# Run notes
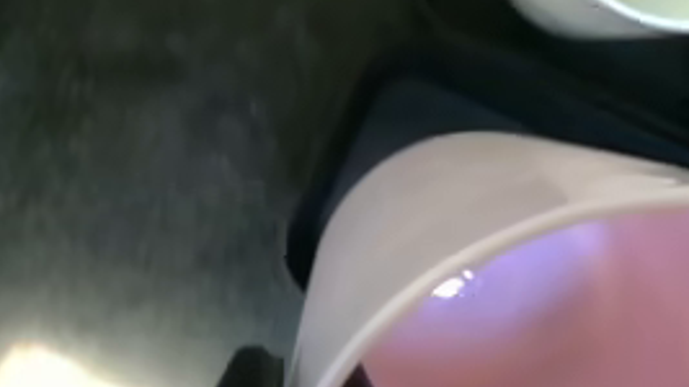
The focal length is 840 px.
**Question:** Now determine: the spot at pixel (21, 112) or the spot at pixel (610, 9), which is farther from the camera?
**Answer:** spot at pixel (21, 112)

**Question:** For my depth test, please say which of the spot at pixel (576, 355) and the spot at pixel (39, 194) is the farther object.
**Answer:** spot at pixel (39, 194)

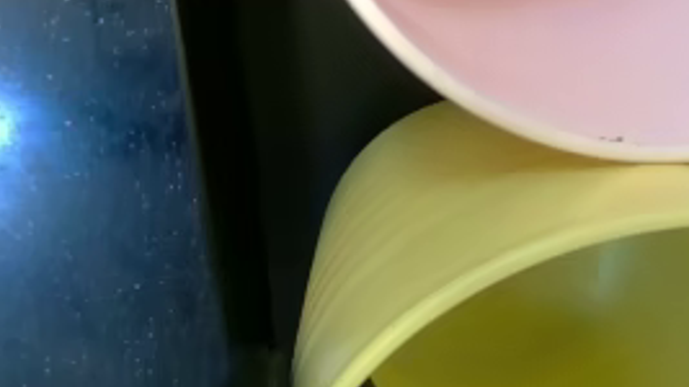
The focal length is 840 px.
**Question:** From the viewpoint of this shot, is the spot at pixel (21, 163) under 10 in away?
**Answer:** Yep

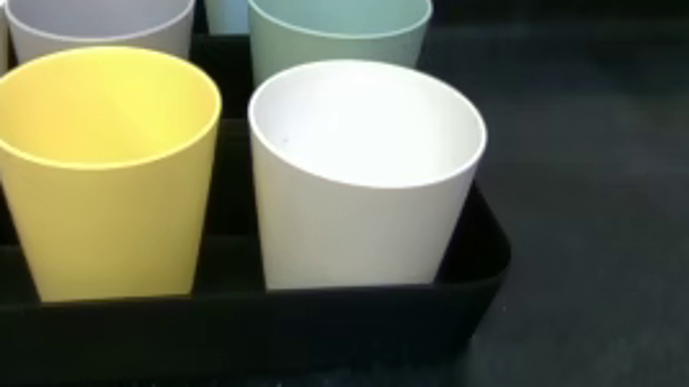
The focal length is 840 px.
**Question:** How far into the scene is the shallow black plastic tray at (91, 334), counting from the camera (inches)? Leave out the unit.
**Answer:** 10.3

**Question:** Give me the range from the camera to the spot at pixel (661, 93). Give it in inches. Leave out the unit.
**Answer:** 19.4

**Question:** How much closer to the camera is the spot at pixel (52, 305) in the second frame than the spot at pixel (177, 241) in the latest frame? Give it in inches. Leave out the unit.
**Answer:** 3.9

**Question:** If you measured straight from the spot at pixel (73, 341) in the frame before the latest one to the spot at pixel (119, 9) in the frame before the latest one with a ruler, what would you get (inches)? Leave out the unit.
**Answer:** 2.7

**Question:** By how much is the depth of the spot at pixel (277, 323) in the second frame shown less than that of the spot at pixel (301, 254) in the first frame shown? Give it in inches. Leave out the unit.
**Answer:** 3.9

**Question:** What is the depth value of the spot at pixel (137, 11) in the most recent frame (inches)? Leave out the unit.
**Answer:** 13.8

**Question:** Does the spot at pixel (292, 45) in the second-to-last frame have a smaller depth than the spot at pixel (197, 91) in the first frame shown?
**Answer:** Yep

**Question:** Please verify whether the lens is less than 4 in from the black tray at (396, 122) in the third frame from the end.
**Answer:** Nope

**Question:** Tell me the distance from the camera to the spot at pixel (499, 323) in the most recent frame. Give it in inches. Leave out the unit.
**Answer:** 12.8

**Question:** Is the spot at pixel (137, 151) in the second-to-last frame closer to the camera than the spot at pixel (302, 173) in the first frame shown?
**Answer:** Yep

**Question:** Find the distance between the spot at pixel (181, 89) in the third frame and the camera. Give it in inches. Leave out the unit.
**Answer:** 10.9

